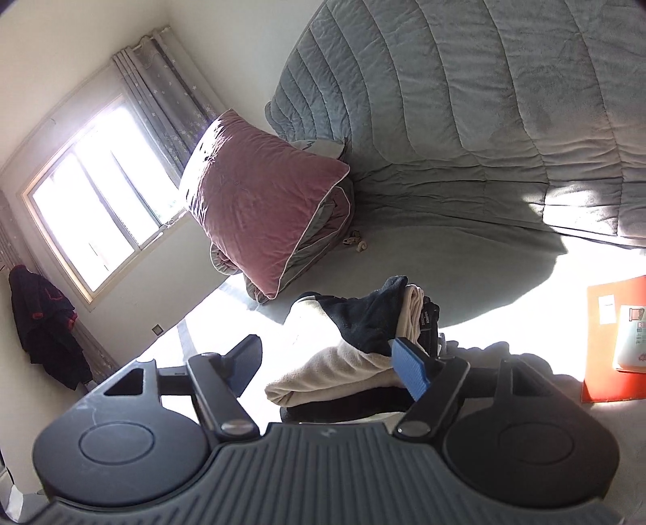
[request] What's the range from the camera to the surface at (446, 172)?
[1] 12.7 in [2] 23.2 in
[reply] [2] 23.2 in
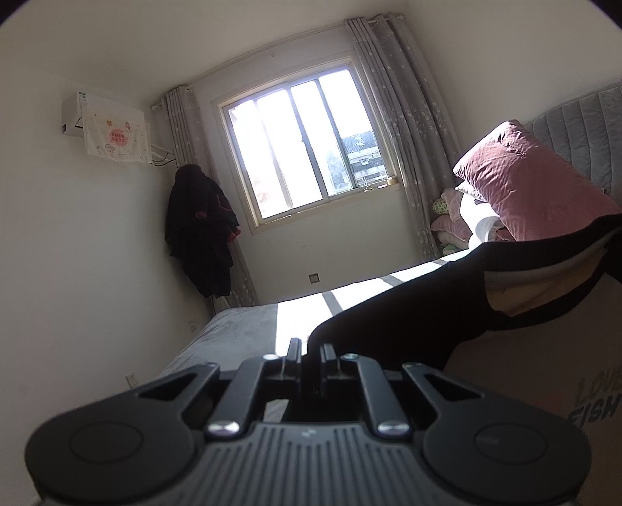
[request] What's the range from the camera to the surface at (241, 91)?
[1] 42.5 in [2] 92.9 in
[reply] [2] 92.9 in
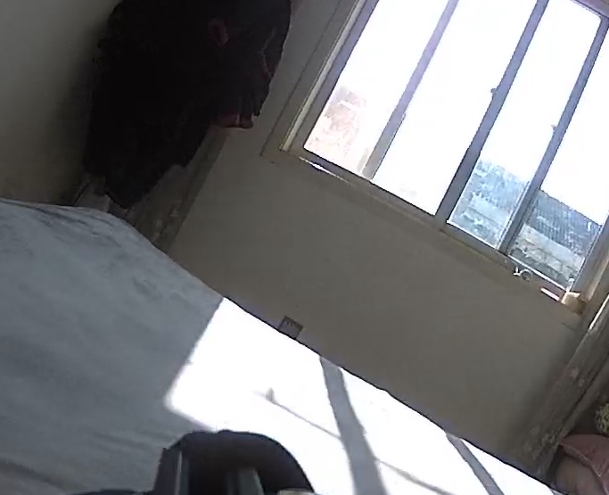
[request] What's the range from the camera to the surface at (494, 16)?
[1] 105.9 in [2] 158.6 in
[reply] [1] 105.9 in
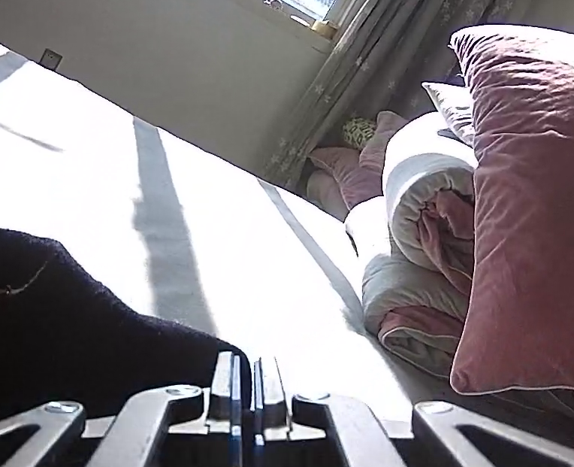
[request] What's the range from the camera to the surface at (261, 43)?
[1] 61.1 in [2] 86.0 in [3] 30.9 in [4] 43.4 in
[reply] [2] 86.0 in
